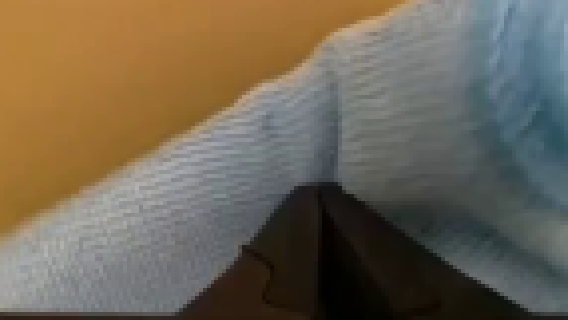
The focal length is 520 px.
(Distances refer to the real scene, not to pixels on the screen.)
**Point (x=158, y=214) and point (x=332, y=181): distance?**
~36mm.

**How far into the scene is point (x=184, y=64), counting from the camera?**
~118mm.

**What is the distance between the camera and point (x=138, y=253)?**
~104mm.

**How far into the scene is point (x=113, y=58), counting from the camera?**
~116mm.

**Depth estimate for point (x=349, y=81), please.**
~103mm.

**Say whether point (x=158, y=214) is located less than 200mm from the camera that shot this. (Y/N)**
Y.

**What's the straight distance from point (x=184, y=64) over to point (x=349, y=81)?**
~39mm.

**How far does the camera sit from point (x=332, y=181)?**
~109mm.

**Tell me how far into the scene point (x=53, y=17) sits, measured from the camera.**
~114mm.

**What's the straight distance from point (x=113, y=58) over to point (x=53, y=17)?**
~16mm.

